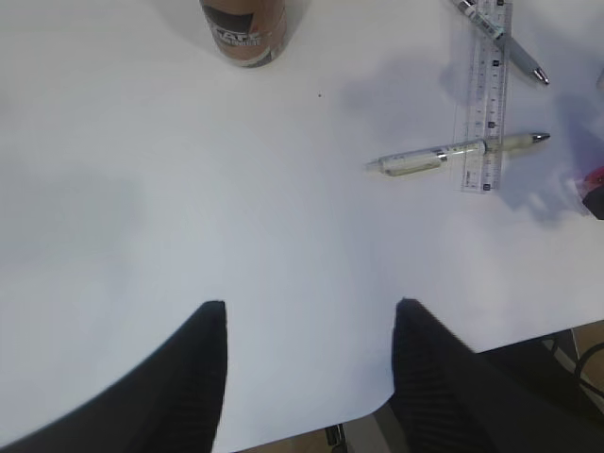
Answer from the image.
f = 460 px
- Distance (the spot at (415, 112), the spot at (474, 373)) (metres): 0.321
- Distance (the spot at (550, 117), the spot at (305, 335)) (metres): 0.265
- Distance (the spot at (6, 429), the spot at (488, 418)) (metres): 0.409
